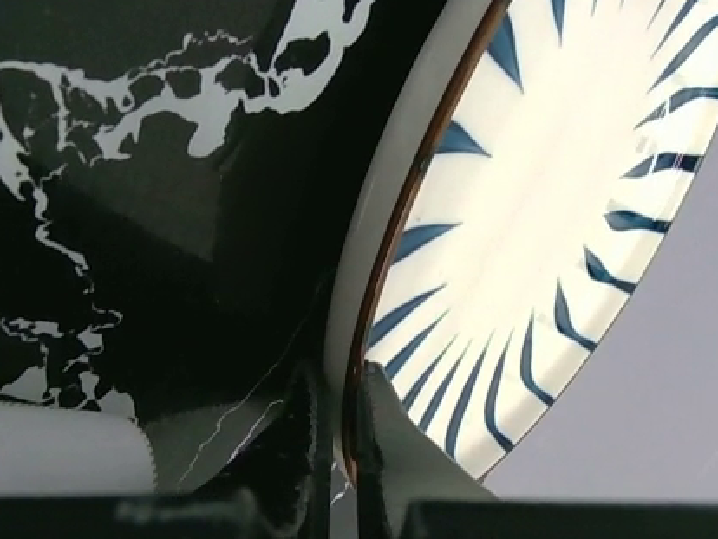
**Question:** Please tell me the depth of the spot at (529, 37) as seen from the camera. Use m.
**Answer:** Somewhere near 0.142 m.

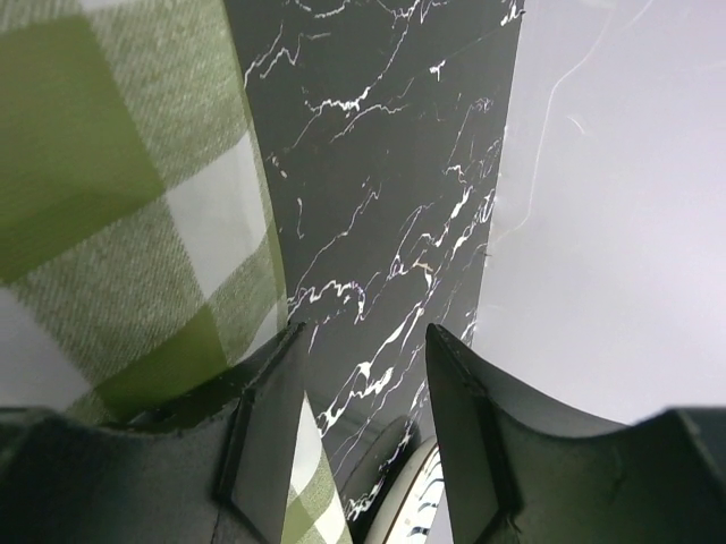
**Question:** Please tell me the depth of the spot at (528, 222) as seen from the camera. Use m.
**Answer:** Somewhere near 0.357 m.

